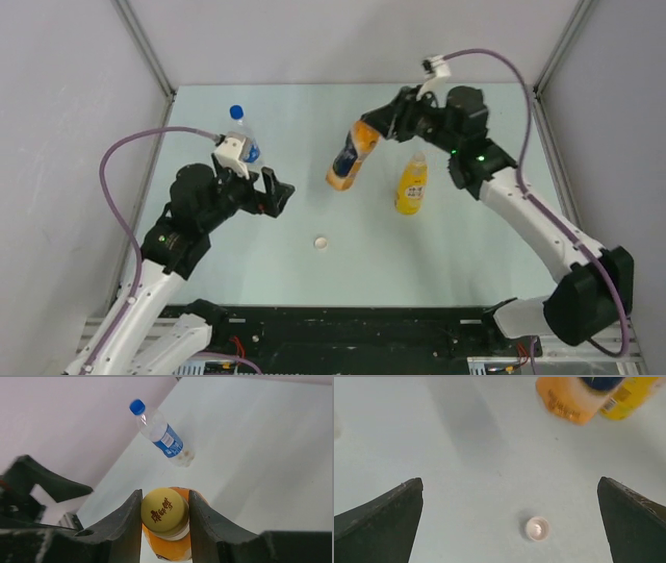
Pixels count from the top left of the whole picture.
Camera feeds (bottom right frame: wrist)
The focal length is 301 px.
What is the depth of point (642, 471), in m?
0.461
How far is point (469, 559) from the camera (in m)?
0.360
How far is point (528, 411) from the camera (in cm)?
45.6
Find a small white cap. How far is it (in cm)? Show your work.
Position in the image: (537, 528)
Edge pixels: (524, 528), (549, 528)
Size in pixels = 549 - 524 = 25 px
True size: about 3.3 cm
Distance from the camera = focal length * true size / size in pixels = 301 * 3.3 / 25 = 39.7 cm
